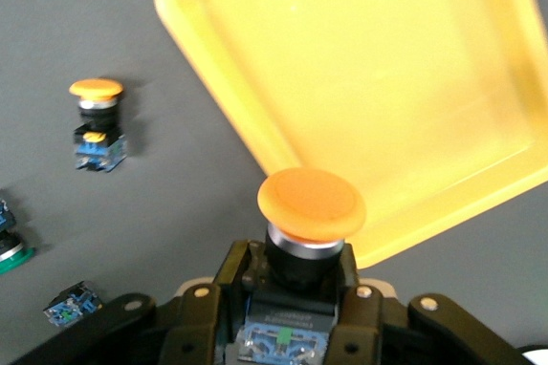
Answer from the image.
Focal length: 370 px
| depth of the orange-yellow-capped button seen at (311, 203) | 13cm |
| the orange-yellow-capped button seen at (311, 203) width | 4cm |
